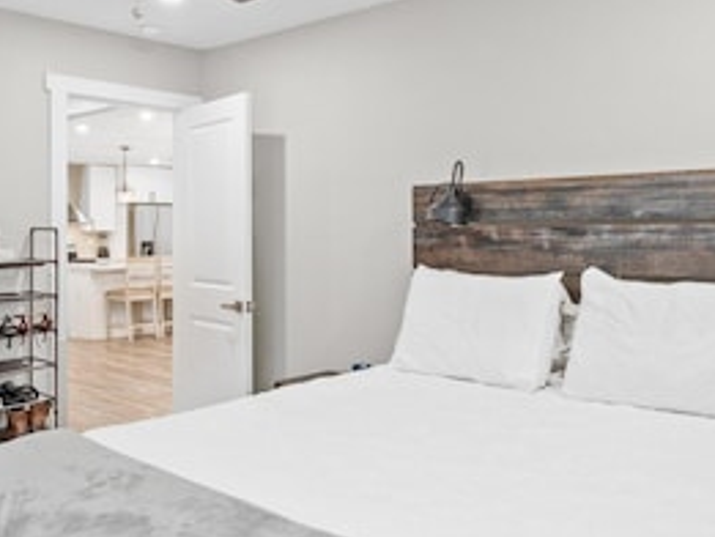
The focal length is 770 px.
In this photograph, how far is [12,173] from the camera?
13.3 feet

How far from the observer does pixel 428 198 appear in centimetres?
372

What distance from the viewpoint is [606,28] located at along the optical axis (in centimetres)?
316

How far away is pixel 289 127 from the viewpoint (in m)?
4.49

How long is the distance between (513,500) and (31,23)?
3678mm

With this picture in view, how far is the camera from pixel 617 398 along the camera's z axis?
2617mm

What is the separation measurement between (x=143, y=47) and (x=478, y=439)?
3.47m

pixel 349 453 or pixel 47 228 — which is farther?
pixel 47 228

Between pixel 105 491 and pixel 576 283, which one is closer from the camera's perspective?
pixel 105 491

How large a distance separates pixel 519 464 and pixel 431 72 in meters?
2.33

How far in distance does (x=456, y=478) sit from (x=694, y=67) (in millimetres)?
1964

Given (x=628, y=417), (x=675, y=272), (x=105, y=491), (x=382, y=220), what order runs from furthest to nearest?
(x=382, y=220)
(x=675, y=272)
(x=628, y=417)
(x=105, y=491)

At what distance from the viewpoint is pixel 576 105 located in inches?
129

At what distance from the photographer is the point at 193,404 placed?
184 inches

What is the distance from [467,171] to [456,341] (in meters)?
0.96

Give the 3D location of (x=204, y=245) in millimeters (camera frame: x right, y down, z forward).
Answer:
(-910, -148, 4506)

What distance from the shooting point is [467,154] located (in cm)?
365

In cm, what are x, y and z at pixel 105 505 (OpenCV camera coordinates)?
(-52, 49, 161)

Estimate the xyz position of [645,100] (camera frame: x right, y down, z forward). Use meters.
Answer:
(1.16, -0.69, 3.07)

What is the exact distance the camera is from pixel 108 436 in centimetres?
218

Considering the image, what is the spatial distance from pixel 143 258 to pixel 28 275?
20.9 feet

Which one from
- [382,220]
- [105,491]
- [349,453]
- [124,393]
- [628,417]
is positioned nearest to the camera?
[105,491]

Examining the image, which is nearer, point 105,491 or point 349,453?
point 105,491
